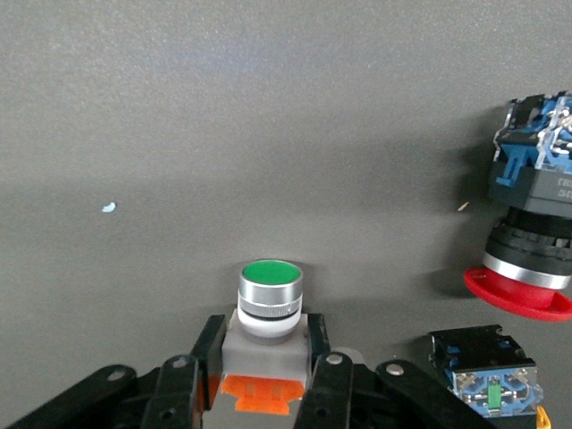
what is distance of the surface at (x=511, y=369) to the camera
It's 137 mm away.

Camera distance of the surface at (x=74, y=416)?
About 91 mm.

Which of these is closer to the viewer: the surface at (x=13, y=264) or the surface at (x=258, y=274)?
The surface at (x=258, y=274) is nearer.

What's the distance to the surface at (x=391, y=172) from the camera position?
It's 144 mm away.

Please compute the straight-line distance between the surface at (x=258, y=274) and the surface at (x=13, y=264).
About 126 mm apart.

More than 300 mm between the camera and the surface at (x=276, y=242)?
No.

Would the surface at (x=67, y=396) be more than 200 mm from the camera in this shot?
No.

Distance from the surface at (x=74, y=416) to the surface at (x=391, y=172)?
Close to 134 mm.

